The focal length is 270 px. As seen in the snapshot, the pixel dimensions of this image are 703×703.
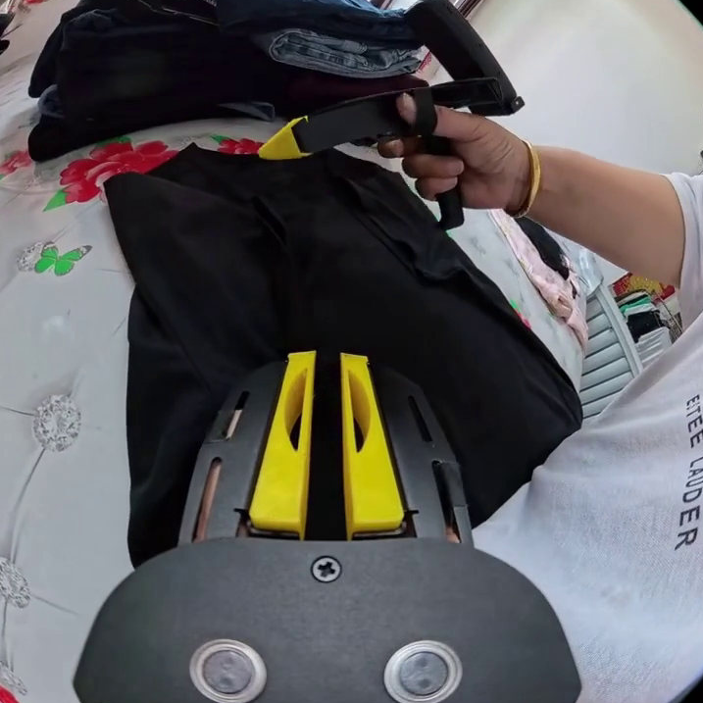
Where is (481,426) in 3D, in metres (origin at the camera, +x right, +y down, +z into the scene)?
(0.115, 0.064, 0.222)

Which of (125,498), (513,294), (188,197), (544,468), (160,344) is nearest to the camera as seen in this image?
(125,498)

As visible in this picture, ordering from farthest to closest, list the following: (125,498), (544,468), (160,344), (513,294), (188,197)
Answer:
1. (513,294)
2. (544,468)
3. (188,197)
4. (160,344)
5. (125,498)

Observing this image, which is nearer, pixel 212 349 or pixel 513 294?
pixel 212 349

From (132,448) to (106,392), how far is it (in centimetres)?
3.5

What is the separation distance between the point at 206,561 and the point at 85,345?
0.492ft

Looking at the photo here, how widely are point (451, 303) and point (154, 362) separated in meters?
0.269

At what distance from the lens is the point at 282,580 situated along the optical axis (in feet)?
0.135

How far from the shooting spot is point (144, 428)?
11.3 cm

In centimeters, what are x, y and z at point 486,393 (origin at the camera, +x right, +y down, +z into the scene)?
(12.9, 3.9, 24.4)

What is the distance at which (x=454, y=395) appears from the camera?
0.724 ft

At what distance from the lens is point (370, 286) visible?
23.0 cm

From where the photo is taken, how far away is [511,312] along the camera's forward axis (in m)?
0.321

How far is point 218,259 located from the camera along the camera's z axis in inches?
6.73

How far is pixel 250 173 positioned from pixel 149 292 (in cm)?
18.1

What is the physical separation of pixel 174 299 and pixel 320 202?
0.587 feet

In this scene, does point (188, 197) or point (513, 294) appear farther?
point (513, 294)

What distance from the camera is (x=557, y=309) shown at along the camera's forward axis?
469 millimetres

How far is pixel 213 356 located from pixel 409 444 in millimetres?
122

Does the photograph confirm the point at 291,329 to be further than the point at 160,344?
Yes

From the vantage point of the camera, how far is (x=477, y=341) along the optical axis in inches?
10.71

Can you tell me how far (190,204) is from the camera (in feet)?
0.571

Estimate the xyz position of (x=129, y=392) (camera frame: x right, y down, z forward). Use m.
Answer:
(-0.116, 0.021, 0.114)
